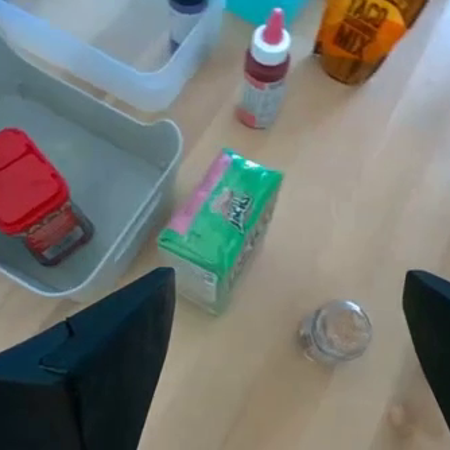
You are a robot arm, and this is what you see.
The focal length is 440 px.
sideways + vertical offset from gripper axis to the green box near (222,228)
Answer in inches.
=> It's 0.9 in left and 1.2 in down.
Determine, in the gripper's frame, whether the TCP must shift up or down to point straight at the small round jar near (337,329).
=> Go down.
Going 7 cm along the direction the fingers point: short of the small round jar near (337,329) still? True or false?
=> true
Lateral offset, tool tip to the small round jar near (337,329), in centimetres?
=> 4.8 cm right or so.
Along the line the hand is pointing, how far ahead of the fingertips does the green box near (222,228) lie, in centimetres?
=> 11.5 cm ahead.
